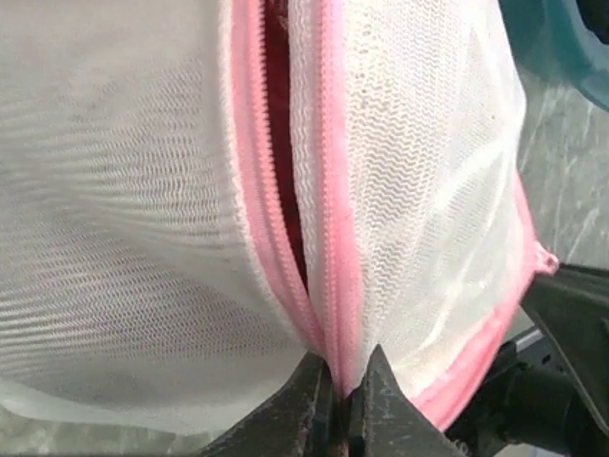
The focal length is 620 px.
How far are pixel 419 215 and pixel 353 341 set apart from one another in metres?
0.032

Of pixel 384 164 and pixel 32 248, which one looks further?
pixel 32 248

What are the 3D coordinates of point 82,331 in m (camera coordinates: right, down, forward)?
(-0.053, 0.025, 0.153)

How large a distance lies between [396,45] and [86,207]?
0.072 metres

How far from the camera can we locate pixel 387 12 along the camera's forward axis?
11.9 cm

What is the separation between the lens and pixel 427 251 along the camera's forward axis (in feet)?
0.465

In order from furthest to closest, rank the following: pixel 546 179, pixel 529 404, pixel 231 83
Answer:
pixel 546 179
pixel 529 404
pixel 231 83

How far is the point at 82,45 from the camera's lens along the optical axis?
136 millimetres

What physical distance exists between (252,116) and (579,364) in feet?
0.607

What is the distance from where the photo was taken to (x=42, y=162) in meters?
0.140

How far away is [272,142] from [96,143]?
38mm

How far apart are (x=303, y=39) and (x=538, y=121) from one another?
17.78 inches

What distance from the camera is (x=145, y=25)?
0.128 metres

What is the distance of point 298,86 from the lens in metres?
0.112

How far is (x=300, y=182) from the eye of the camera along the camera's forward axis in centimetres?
11.5

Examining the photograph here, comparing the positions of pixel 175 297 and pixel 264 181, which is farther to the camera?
pixel 175 297

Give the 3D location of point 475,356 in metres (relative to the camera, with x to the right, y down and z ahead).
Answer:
(0.053, 0.040, 0.187)

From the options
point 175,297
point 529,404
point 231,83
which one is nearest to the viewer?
point 231,83

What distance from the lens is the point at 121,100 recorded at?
0.128 m

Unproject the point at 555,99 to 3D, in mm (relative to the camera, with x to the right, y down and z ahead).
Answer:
(221, -114, 531)

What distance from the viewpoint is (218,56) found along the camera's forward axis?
0.376ft

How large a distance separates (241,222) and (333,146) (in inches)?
0.85

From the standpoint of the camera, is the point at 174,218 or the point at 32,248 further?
the point at 32,248
